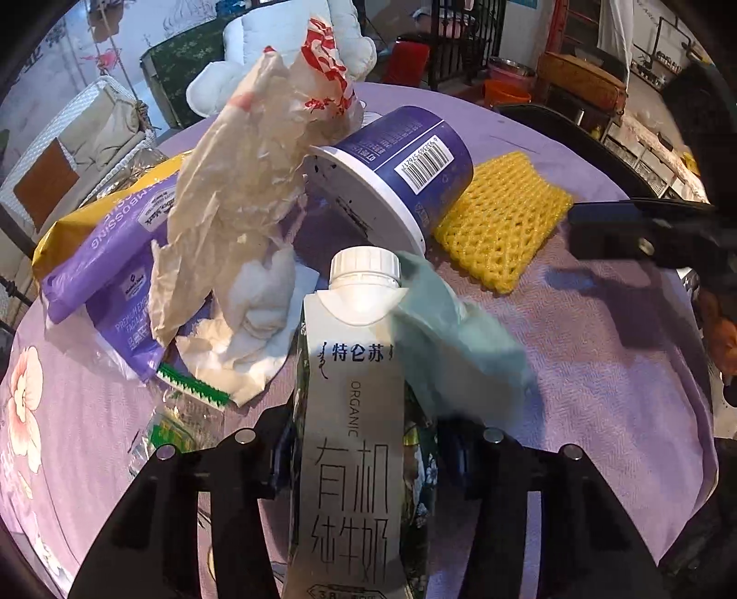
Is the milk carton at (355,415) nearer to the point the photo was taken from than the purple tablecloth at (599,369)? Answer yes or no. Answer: yes
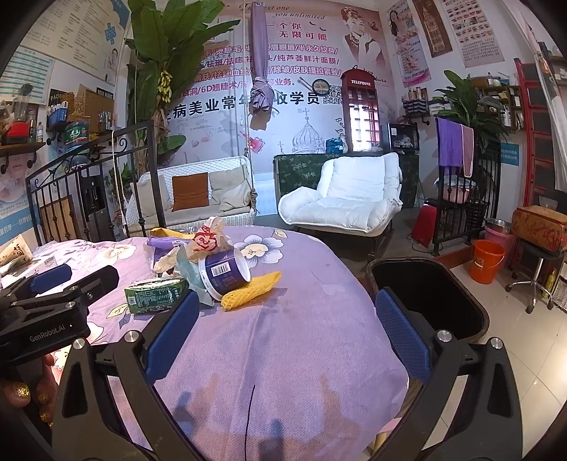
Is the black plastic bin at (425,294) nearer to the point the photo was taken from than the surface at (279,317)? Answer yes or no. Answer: no
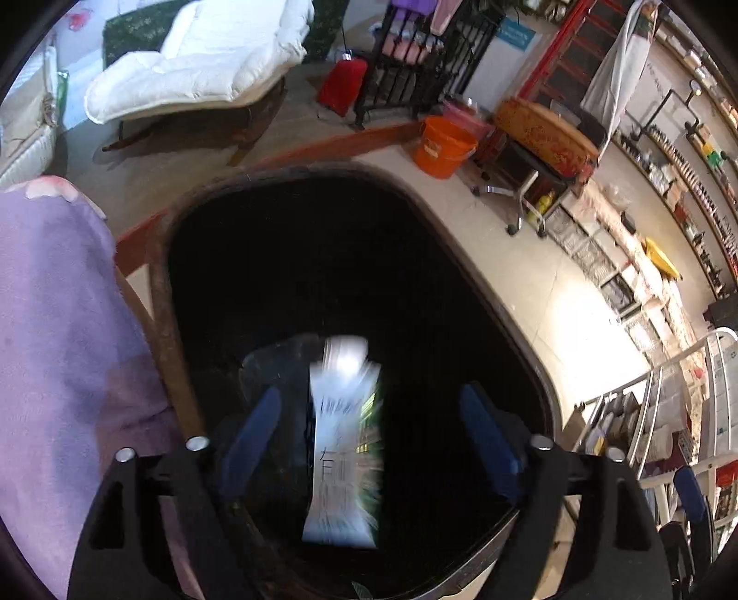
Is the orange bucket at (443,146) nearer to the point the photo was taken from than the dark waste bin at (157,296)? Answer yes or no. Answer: no
